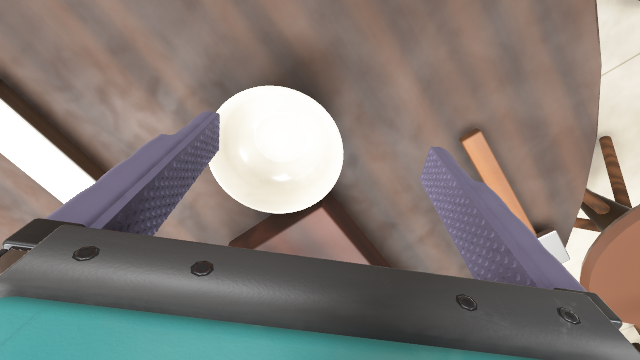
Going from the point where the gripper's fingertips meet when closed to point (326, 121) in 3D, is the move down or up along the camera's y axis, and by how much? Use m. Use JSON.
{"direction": "up", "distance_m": 0.025}

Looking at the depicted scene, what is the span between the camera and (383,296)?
72mm

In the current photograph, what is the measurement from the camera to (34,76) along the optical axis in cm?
27.2

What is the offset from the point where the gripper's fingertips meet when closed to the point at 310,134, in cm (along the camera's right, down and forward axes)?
(-1.0, -1.9, 7.6)

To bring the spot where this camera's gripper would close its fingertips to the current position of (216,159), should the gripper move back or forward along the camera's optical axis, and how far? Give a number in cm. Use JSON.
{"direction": "forward", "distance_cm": 5.4}

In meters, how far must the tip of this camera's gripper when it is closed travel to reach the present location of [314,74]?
0.090

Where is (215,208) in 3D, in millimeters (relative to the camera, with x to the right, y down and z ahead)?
(-103, 28, 328)

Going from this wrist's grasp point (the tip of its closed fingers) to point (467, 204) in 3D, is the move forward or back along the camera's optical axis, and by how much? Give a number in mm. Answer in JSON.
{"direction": "back", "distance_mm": 57}

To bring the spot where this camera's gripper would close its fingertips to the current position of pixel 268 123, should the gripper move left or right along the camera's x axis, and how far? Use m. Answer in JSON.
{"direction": "left", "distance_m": 0.046}

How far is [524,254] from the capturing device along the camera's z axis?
11.4cm

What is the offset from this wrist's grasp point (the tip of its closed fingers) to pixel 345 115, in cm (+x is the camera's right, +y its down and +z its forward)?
(1.9, -3.5, 7.7)

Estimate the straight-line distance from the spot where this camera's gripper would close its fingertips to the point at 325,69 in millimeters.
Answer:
91

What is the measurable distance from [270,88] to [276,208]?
3.89 inches

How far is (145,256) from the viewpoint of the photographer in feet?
0.235

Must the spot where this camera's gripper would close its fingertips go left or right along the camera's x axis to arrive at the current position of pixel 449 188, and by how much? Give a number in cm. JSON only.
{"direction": "right", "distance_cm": 6.4}

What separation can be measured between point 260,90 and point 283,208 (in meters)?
0.098

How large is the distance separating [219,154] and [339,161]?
96mm

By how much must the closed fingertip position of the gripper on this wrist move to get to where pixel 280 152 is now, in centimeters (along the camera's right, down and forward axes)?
(-3.7, -0.4, 8.5)

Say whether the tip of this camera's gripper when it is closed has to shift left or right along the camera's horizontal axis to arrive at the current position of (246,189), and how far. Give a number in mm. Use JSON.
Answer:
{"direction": "left", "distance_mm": 64}

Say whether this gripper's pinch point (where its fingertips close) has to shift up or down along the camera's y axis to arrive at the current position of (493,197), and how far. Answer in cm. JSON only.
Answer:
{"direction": "down", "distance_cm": 2.8}
